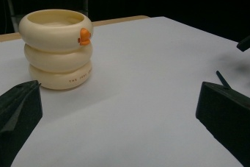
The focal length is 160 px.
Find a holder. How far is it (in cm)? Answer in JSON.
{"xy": [57, 50], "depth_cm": 20.6}
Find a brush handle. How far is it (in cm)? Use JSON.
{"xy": [223, 78], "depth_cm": 30.8}
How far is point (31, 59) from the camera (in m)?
0.22
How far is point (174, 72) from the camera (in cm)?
31.9
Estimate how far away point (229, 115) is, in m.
0.07
